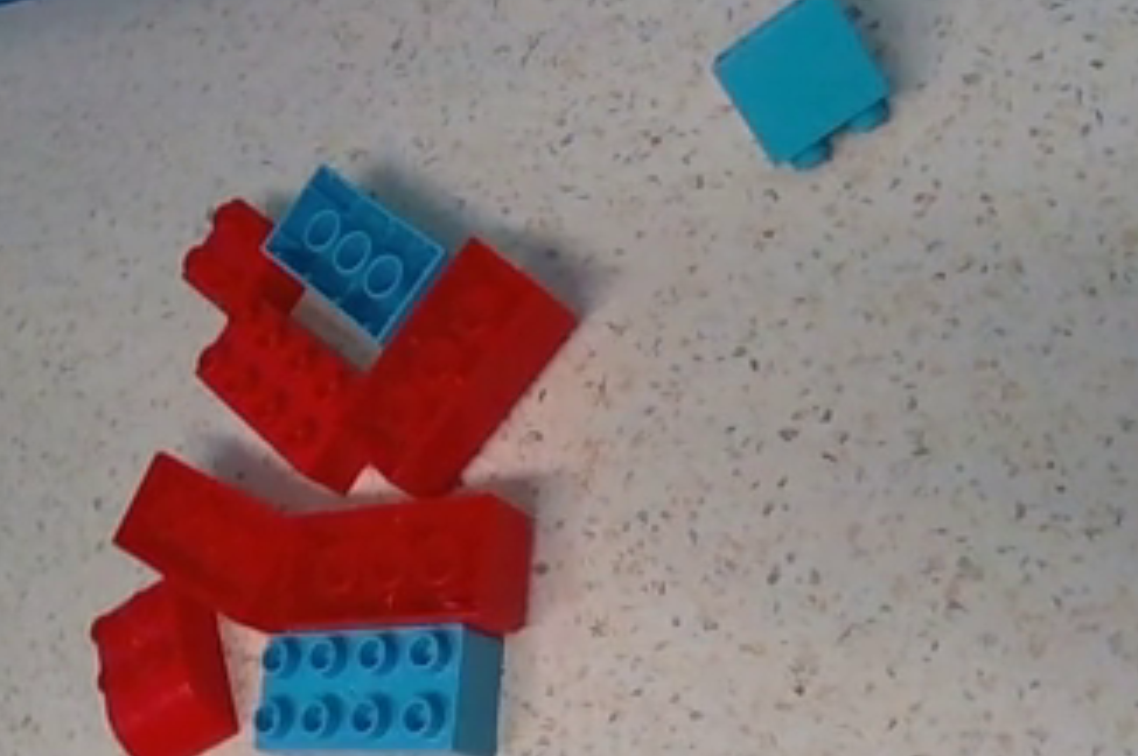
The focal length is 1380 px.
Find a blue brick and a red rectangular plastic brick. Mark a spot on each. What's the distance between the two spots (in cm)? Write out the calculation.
Blue brick: at (341, 243), depth ≈ 39.3 cm
Red rectangular plastic brick: at (481, 334), depth ≈ 35.6 cm
Offset across the image ≈ 5.1 cm
Depth offset = 39.3 - 35.6 = 3.7 cm
Distance = √(offset across the image² + depth offset²) = √(5.1² + 3.7²) = 6.3 cm
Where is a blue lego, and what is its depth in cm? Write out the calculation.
Location: (800, 78)
Opposite edges: (747, 119), (863, 46)
Apparent size = √((863 - 747)² + (119 - 46)²) = 137 px
Actual size ≈ 3.0 cm
Depth = focal length · actual size / apparent size = 1380 · 3.0 / 137 = 30.2 cm
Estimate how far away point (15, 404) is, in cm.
49.8
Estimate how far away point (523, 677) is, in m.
0.344
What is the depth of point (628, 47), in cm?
38.4
